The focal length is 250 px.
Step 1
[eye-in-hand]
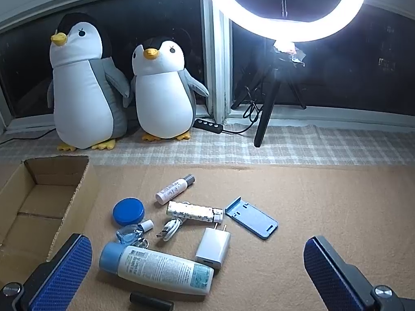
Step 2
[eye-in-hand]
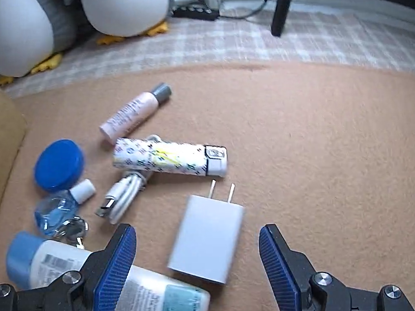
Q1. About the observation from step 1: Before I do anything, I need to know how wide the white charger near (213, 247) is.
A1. Approximately 0.036 m

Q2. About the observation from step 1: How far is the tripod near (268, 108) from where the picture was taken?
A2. Approximately 0.472 m

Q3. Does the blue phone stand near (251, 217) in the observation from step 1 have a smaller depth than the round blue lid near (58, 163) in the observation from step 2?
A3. No

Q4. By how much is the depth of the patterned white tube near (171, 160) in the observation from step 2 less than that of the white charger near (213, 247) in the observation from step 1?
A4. 0.132 m

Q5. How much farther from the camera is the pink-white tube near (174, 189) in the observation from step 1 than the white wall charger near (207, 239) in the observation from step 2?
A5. 0.262 m

